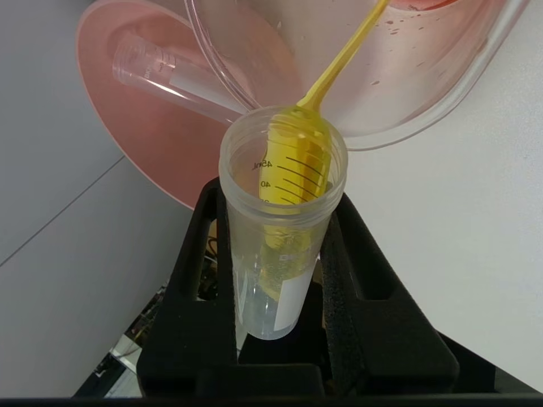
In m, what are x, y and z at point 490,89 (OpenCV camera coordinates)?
(0.107, -0.056, 0.186)

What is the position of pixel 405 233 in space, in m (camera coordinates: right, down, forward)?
(0.103, 0.023, 0.291)

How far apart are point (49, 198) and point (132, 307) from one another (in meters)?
0.40

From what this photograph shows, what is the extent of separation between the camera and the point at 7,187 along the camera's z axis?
28.8 centimetres

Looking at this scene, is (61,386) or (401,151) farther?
(61,386)

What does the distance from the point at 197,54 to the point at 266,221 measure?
0.17 m

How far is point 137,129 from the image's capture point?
0.863 feet

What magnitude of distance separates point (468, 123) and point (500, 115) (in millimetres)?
15

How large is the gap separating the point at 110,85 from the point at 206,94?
0.07m

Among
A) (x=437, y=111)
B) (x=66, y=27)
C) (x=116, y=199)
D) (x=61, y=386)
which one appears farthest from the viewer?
(x=61, y=386)

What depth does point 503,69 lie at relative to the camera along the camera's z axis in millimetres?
177

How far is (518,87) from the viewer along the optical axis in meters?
0.18

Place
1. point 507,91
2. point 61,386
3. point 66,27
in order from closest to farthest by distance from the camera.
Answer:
point 507,91 → point 66,27 → point 61,386

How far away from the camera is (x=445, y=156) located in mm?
224

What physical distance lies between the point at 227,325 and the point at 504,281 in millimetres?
265

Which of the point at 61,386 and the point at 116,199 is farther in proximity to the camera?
the point at 61,386

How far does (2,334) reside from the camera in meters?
0.38

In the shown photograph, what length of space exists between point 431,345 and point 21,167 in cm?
33.4

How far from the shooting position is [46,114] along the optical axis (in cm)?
28.8

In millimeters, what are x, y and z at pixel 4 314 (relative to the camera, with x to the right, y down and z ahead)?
(-283, 117, 363)

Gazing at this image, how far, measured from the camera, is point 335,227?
10.7 cm

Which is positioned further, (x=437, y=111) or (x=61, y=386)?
(x=61, y=386)

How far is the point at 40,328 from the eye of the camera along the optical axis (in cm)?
43.6
